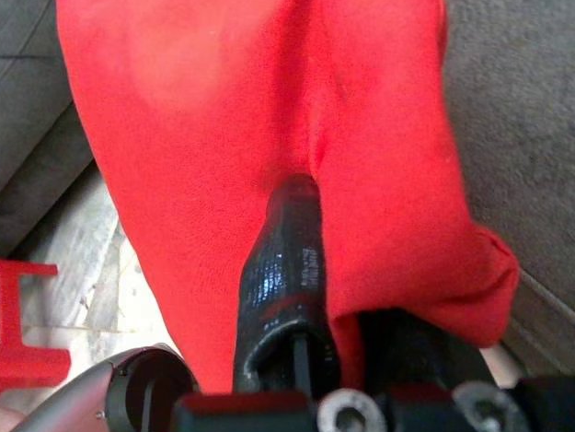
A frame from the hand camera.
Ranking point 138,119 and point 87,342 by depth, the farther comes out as point 87,342.
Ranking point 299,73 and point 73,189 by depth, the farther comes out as point 73,189.
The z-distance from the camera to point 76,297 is 101.9 cm.
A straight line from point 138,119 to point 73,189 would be 100.8 cm long.
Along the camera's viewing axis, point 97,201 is 104.1 cm out.
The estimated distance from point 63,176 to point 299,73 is 103.1 cm.
